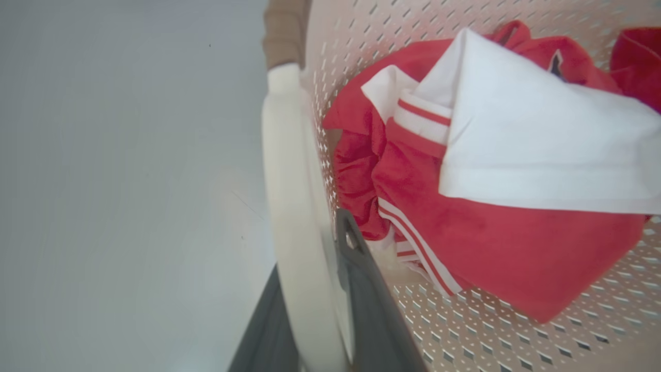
(1) Report the depth value at the spot at pixel <177, 136>. Use inches. Leave out the unit.
Solution: 8.4
(2) Find the real distance, not the image one, between the spot at pixel <131, 296> and the spot at pixel <191, 330>. Use inches. Leave out the unit.
Solution: 2.5
(3) Depth reading at the spot at pixel <131, 296> (inches)? Leave out the unit.
Solution: 9.0
